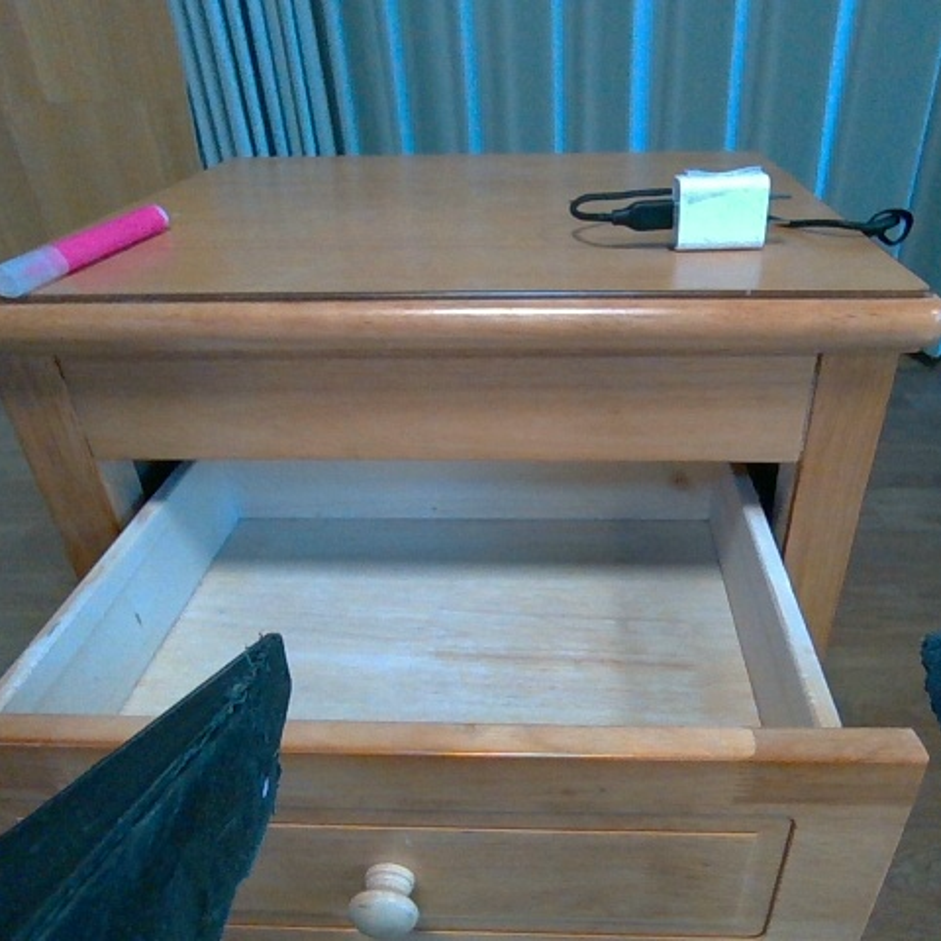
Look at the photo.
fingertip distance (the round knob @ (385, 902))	8.8 inches
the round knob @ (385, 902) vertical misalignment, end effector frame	down by 7.7 inches
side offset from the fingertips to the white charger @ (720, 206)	right by 3.5 inches
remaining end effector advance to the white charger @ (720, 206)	13.7 inches
